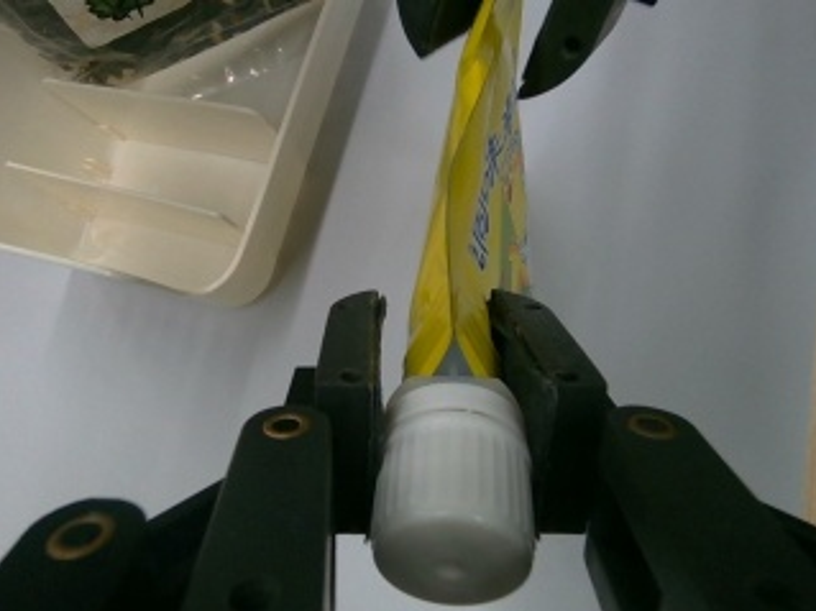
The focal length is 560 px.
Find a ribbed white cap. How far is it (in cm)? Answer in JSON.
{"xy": [454, 515], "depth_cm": 6.8}
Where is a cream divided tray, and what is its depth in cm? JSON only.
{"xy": [83, 187], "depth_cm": 25.8}
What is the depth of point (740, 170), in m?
0.249
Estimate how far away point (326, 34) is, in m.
0.270
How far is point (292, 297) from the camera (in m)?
0.283
